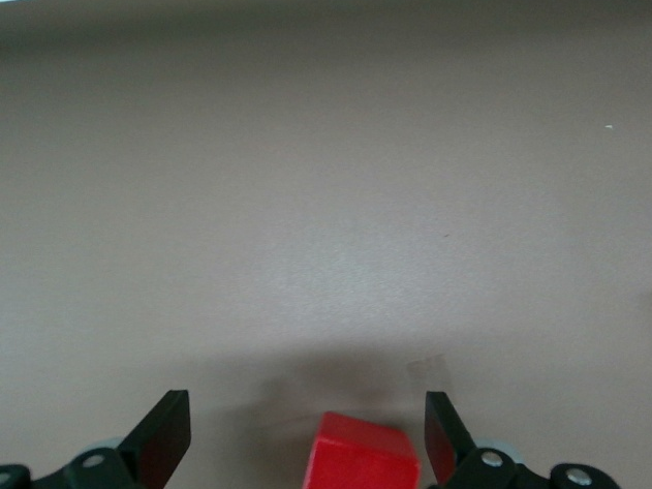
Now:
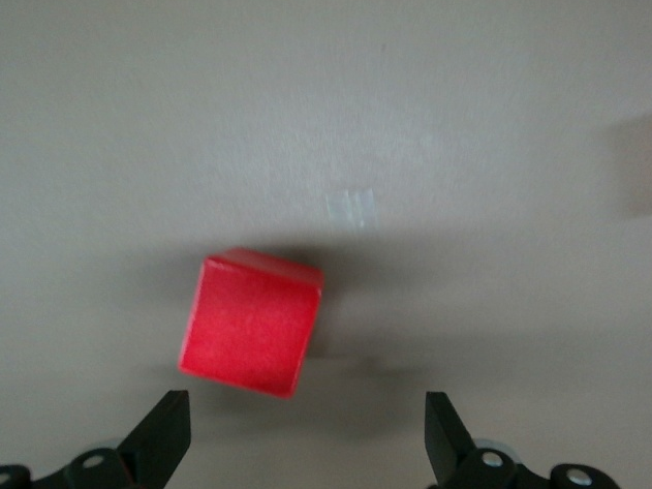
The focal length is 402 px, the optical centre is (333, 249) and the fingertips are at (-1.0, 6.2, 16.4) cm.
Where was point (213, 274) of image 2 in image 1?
[323, 451]
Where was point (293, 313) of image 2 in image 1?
[396, 485]
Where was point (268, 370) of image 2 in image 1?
out of view
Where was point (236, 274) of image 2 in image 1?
[343, 450]
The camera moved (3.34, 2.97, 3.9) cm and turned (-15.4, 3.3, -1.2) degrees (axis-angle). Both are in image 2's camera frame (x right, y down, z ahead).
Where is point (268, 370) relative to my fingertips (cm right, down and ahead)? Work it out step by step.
In image 1: out of view, so can't triangulate
Depth by eye ≈ 16.4 cm
Right of the camera = (x - centre x) × depth / focal length = (268 - 333) × 16.4 / 402 = -2.7 cm
Down from the camera = (y - centre y) × depth / focal length = (370 - 249) × 16.4 / 402 = 4.9 cm
From the fingertips = (right, down, depth) - fingertips = (-2.7, 4.9, 16.4) - (-1.0, 6.2, 16.4) = (-1.7, -1.3, 0.0) cm
Between the fingers? maybe
